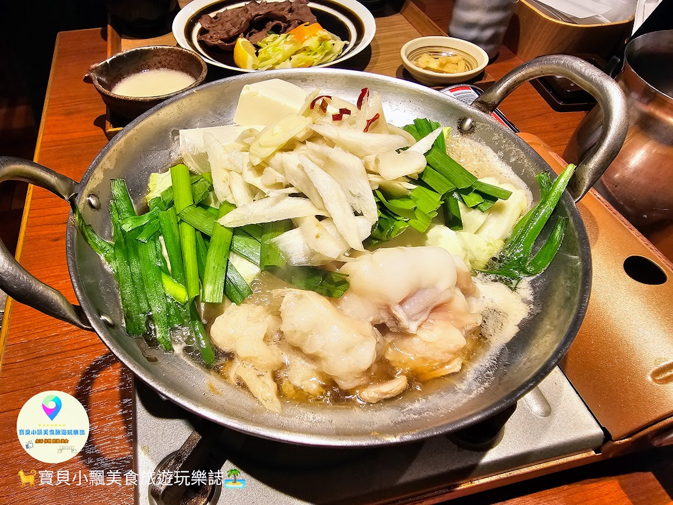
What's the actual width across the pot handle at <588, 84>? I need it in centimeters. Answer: about 8.0 centimeters
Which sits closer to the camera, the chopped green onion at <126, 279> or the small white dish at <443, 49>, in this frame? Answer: the chopped green onion
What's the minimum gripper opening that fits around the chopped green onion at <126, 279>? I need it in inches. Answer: about 0.3 inches
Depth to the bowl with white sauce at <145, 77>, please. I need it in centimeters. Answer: about 46.6 centimeters
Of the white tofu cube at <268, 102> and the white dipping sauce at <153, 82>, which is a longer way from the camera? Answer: the white dipping sauce
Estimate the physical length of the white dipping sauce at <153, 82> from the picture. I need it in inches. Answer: about 3.2 inches
